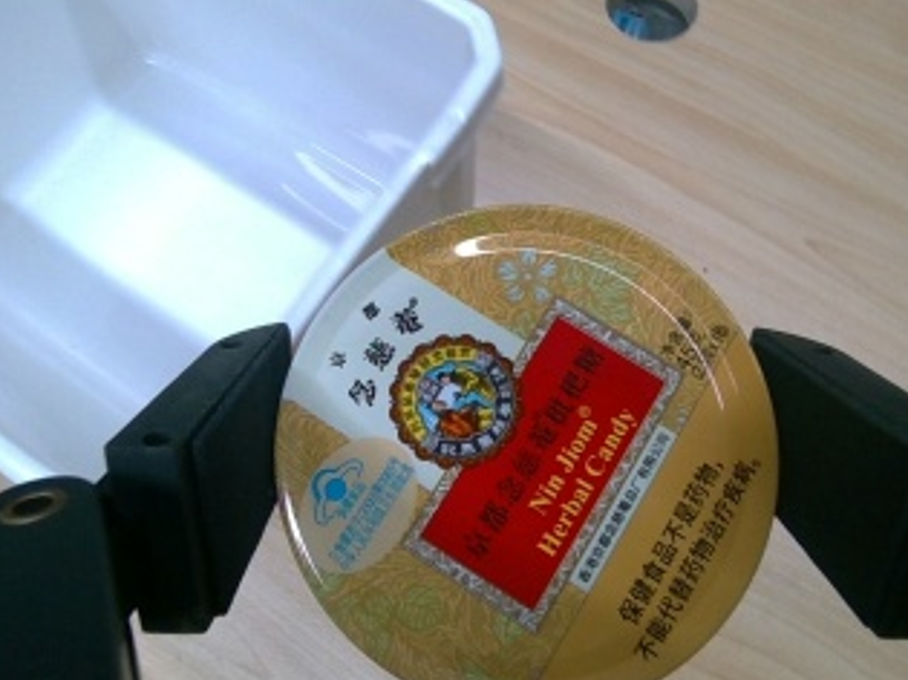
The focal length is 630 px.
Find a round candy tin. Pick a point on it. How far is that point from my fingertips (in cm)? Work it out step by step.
Where the fingertips would meet: at (515, 379), depth ≈ 11.2 cm
Round candy tin: at (528, 436), depth ≈ 7.9 cm
Forward = object depth - fingertip depth = 7.9 - 11.2 = -3.3 cm
Right of the fingertips ≈ -0.1 cm
Down from the fingertips ≈ 0.5 cm
Total distance = √(forward² + right² + down²) = √((-3.3)² + (-0.1)² + 0.5²) = 3.3 cm
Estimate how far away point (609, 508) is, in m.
0.078
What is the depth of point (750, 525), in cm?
7.7
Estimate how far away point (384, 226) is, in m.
0.169
